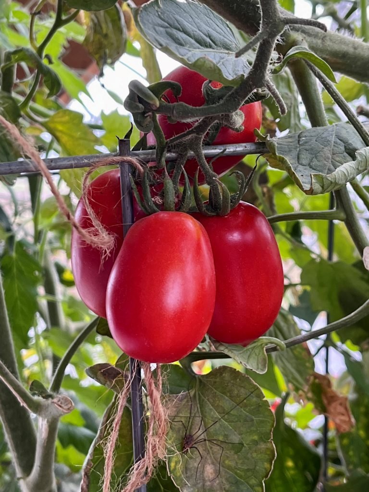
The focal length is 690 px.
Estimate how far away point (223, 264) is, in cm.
34.5
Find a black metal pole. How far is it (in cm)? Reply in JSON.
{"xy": [326, 348], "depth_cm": 55.1}
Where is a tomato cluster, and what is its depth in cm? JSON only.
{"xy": [179, 261], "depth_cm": 31.5}
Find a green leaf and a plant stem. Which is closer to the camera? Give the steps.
Green leaf: at (292, 355), depth ≈ 48.8 cm
Plant stem: at (69, 356), depth ≈ 39.8 cm
Compare the depths: 39.8 < 48.8
Answer: plant stem
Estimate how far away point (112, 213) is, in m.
0.349
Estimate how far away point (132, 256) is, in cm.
31.6
